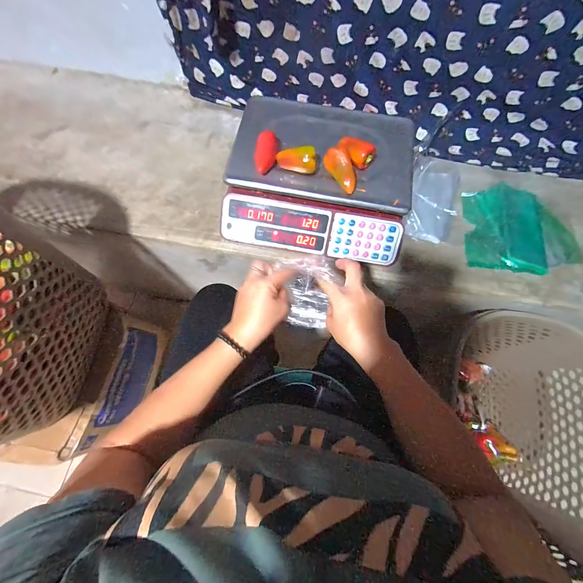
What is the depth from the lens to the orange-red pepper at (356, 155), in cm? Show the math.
Edges: (342, 137), (370, 165)
True span parallel to the image plane ≈ 7.2 cm
Span in the image = √((370 - 342)² + (165 - 137)²) = 40 px
Focal length ≈ 280 px
Distance from the camera = focal length · true span / span in the image = 280 · 7.2 / 40 = 50.4 cm
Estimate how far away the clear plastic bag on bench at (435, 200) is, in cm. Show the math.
Edges: (436, 160), (424, 240)
True span parallel to the image plane ≈ 18.3 cm
Span in the image = √((436 - 424)² + (240 - 160)²) = 81 px
Distance from the camera = focal length · true span / span in the image = 280 · 18.3 / 81 = 63.3 cm
